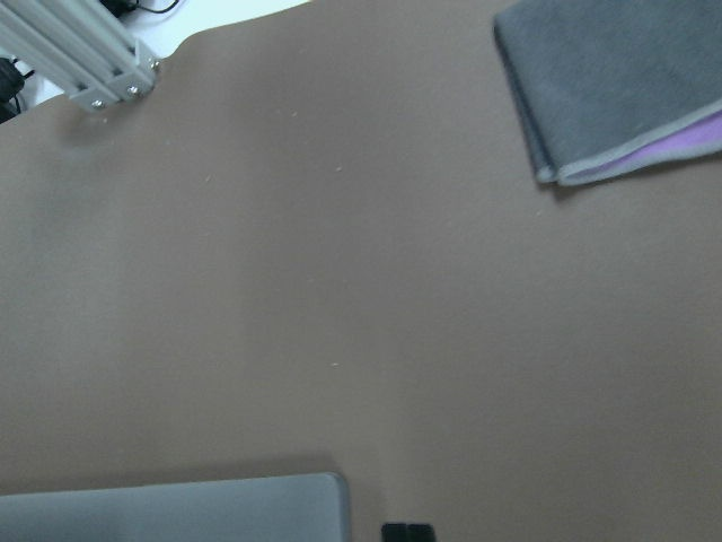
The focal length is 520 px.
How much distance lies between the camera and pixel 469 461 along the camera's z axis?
0.865 feet

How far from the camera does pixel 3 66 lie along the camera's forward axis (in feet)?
1.823

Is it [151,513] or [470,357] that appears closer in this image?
[470,357]

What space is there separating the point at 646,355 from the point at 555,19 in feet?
0.631

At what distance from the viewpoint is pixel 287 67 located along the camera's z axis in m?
0.368

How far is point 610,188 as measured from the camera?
0.277m

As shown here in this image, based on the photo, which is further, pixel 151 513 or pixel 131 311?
pixel 131 311

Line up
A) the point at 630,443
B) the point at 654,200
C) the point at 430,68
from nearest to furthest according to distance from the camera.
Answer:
1. the point at 630,443
2. the point at 654,200
3. the point at 430,68

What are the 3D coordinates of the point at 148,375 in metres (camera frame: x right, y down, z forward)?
(-0.139, 0.069, 0.338)

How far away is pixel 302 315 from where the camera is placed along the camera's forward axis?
314 mm

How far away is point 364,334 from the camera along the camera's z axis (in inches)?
11.77

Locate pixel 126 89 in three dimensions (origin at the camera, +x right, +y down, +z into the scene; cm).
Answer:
(-17.9, -13.7, 39.7)

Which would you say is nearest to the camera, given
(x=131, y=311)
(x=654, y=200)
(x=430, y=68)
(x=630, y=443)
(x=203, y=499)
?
(x=630, y=443)

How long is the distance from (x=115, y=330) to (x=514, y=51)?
0.313 m

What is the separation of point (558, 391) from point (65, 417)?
313 millimetres

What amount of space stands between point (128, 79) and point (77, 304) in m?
0.169

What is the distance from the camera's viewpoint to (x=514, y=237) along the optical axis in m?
0.286

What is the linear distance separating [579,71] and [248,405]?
267 mm

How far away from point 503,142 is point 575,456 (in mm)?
173

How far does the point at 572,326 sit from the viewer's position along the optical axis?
26.5 centimetres

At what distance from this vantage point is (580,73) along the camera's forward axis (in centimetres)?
28.5

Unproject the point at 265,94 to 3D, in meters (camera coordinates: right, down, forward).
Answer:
(-0.068, -0.123, 0.368)

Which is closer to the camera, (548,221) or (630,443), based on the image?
(630,443)
